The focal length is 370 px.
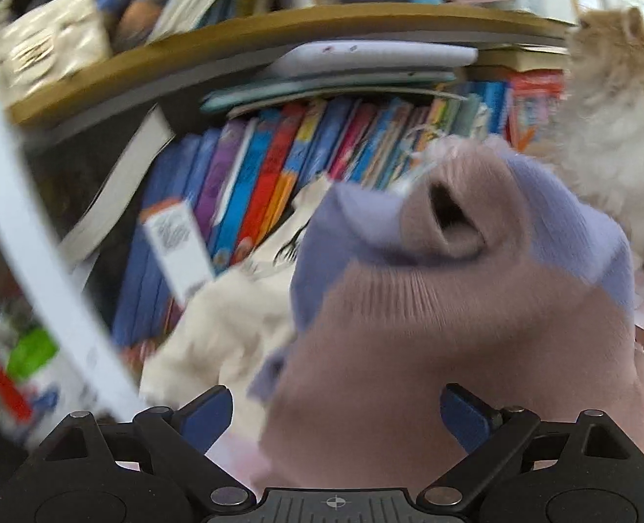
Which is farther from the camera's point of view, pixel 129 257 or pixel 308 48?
pixel 129 257

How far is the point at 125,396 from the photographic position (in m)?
0.300

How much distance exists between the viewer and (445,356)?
12.1cm

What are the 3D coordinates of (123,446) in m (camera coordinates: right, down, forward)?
(-0.054, 0.047, 0.077)

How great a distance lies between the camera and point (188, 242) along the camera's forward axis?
0.309 metres

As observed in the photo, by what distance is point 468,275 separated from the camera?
11.1cm

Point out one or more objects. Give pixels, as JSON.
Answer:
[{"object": "sweater", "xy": [460, 335]}]

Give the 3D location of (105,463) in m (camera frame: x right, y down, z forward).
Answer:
(-0.048, 0.042, 0.060)

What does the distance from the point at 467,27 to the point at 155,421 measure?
1.809ft

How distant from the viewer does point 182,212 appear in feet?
0.983

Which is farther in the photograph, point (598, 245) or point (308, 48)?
point (308, 48)

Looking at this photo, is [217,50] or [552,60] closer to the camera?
[217,50]

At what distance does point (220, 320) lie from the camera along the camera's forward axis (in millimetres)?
295

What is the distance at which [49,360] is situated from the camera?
0.316 metres

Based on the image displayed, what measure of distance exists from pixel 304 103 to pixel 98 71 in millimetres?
226

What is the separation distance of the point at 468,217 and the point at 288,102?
325mm

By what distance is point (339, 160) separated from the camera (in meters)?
0.415

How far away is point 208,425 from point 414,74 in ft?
1.276
